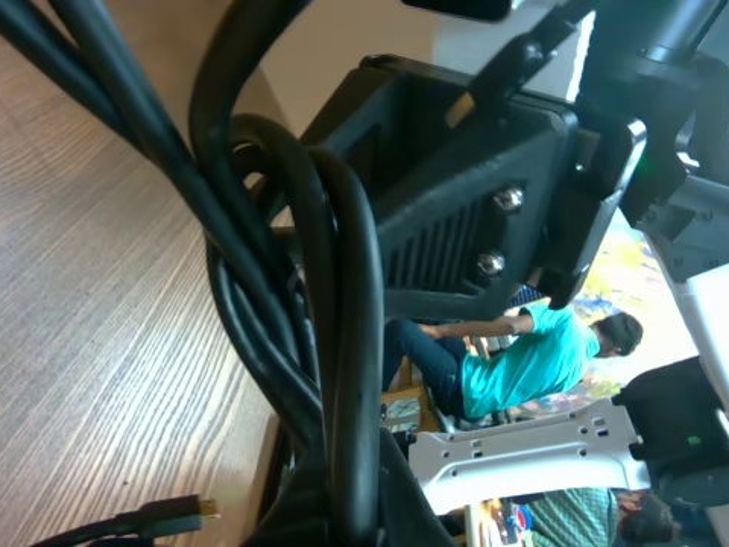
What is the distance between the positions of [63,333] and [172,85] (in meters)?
0.304

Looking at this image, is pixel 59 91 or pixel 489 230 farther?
pixel 59 91

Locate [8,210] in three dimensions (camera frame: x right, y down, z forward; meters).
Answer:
(-0.232, -0.041, 0.315)

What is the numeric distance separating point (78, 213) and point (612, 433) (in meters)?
0.455

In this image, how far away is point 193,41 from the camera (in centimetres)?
58.1

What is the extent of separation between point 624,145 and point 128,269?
0.378 m

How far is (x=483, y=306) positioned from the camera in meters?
0.148

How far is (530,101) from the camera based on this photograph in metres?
0.135

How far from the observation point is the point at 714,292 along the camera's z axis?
261 mm

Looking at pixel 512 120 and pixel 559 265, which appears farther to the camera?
pixel 559 265

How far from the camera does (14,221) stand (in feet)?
1.042

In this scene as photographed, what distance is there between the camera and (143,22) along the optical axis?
19.55 inches

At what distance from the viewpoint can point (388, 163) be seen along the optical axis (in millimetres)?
162

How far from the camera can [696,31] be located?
0.583ft

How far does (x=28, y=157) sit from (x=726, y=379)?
48.9cm

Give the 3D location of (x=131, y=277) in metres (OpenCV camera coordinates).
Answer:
(-0.193, 0.003, 0.405)

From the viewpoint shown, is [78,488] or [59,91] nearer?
[78,488]
